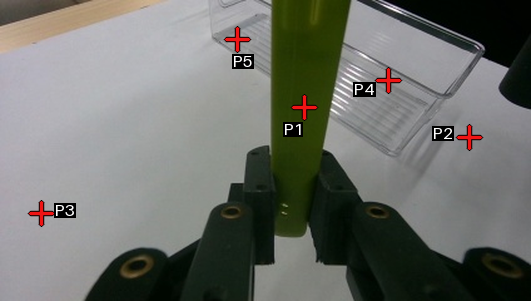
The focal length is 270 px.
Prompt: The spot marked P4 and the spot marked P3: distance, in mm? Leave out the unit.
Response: 352

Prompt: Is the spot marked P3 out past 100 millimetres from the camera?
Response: Yes

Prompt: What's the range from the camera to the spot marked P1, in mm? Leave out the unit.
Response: 72

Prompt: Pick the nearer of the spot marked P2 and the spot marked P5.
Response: spot marked P2

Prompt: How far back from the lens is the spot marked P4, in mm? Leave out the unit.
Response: 319

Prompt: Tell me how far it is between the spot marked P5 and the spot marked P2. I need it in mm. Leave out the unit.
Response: 282

